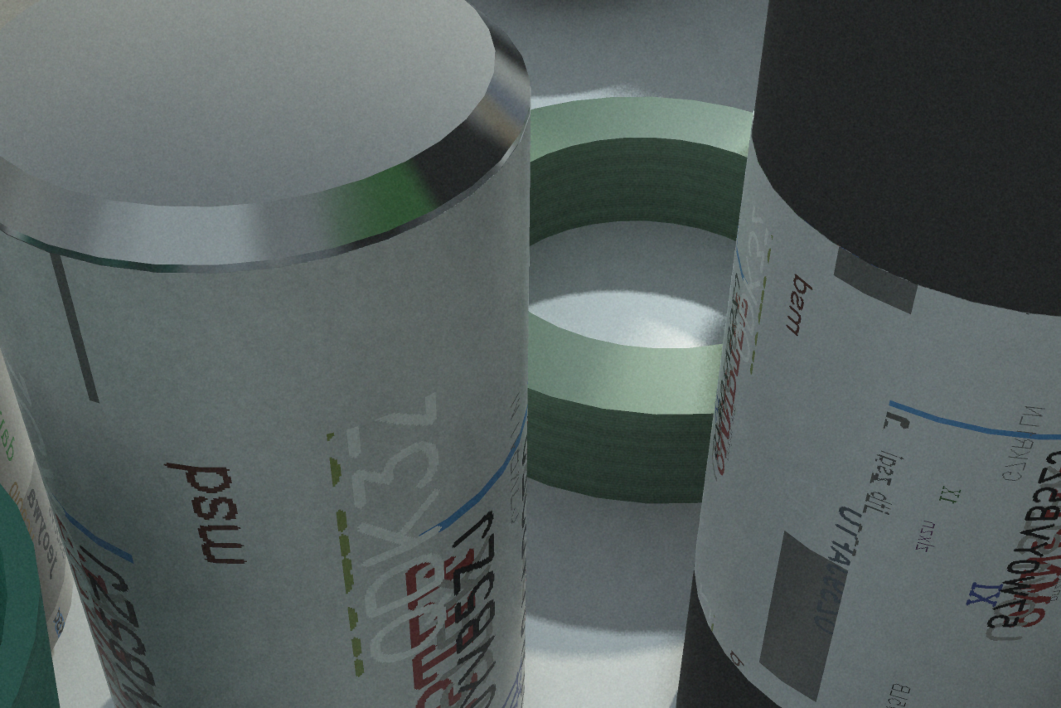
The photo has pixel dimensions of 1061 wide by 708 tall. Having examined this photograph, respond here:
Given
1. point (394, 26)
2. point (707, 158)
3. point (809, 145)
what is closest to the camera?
point (809, 145)

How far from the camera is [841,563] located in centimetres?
16.5

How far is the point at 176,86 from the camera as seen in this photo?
0.495 ft

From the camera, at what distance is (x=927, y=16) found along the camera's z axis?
4.84 inches

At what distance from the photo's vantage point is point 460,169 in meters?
0.144

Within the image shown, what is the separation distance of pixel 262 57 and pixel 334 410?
41 millimetres

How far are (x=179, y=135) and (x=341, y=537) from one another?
50 mm

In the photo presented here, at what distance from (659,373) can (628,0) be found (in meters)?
0.202

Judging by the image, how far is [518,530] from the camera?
0.194 m

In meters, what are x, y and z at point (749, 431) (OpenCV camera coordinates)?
(0.027, 0.009, 0.170)

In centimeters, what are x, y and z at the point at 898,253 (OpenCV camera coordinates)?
(3.6, -1.0, 13.7)

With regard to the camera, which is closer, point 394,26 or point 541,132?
point 394,26

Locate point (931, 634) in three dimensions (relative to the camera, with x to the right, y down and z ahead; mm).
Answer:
(48, 34, 166)

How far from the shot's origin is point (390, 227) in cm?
13.8

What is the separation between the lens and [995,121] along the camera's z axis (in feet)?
0.404

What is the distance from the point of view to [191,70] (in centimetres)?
15.4

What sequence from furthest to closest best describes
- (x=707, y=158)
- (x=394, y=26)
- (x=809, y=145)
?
(x=707, y=158), (x=394, y=26), (x=809, y=145)

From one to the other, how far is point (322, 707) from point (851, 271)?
9.1 centimetres

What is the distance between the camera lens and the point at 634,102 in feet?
1.109

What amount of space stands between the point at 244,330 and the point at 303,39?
0.039 metres

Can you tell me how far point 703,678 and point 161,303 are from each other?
0.352 feet

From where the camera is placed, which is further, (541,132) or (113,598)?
(541,132)
